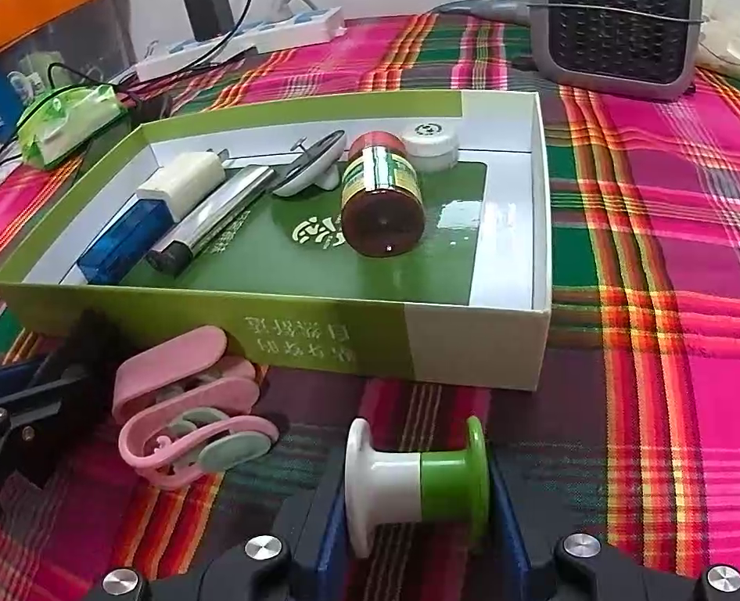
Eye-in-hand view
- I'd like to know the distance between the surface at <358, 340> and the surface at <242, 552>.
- Roughly 2.9 inches in a straight line.
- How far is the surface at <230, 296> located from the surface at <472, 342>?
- Just about 2.7 inches.
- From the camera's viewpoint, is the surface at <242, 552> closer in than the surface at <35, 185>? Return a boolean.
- True
